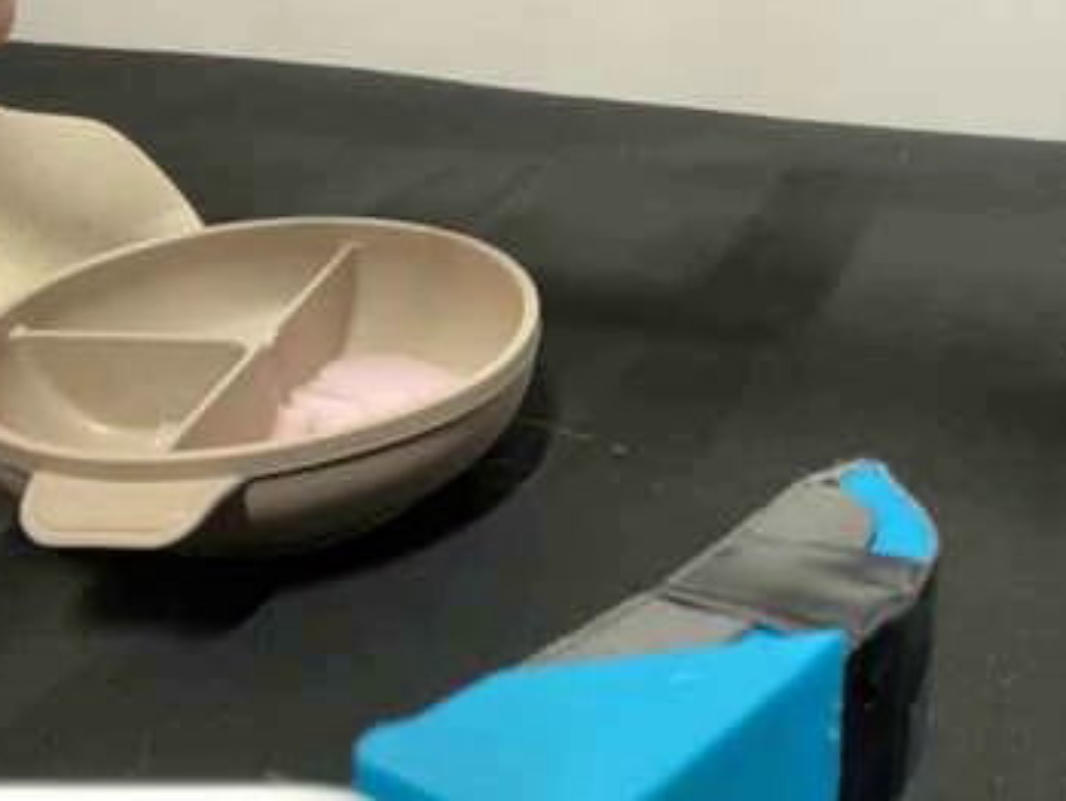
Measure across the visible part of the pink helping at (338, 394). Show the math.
Real span ≈ 5.2 cm
Opposite edges: (278, 412), (437, 367)
Span in pixels = sqrt((437 - 278)^2 + (412 - 367)^2) = 165 px
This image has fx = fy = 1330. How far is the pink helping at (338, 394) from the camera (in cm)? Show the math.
Depth = focal length * real span / span in pixels = 1330 * 5.2 / 165 = 41.9 cm
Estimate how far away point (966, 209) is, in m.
0.57
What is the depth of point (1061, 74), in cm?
66.7
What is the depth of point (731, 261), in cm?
52.4
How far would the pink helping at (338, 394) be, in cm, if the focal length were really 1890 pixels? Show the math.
Depth = focal length * real span / span in pixels = 1890 * 5.2 / 165 = 59.6 cm
